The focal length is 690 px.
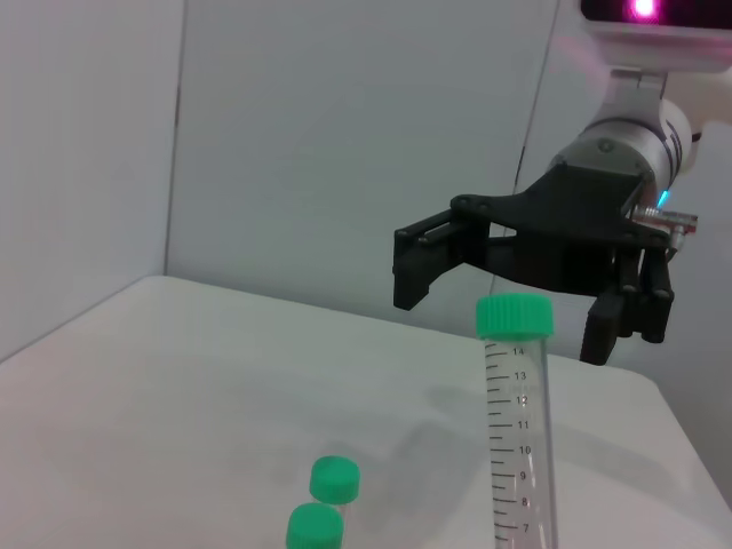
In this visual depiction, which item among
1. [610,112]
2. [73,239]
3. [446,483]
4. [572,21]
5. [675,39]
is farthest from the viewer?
[572,21]

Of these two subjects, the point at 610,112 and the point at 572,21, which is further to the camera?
the point at 572,21

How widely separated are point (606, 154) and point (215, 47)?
1.712 ft

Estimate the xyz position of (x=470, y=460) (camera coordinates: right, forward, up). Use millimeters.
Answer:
(88, 547, -143)

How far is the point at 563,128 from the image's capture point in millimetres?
744

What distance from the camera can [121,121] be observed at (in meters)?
0.659

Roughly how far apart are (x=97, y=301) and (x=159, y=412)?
0.208m

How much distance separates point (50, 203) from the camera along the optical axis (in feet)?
1.878

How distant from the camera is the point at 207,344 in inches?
26.17

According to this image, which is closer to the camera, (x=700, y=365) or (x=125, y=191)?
(x=125, y=191)

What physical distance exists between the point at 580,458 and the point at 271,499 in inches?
10.72

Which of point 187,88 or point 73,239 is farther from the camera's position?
point 187,88

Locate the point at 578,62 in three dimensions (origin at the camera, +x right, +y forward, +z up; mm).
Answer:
(226, 723, 222)

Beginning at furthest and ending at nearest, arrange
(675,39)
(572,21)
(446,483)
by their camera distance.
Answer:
1. (572,21)
2. (446,483)
3. (675,39)

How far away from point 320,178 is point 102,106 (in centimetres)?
25.0

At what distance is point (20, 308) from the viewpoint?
56.3cm

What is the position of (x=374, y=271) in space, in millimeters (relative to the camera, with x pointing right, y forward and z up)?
(19, 811, 7)

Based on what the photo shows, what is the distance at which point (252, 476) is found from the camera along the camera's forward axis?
477 mm

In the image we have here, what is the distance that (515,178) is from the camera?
766mm

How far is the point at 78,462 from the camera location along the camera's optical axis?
457 mm

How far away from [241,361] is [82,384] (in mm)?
142

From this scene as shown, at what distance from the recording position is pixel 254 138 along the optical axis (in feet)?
2.561

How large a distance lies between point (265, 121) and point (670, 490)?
53.5 cm
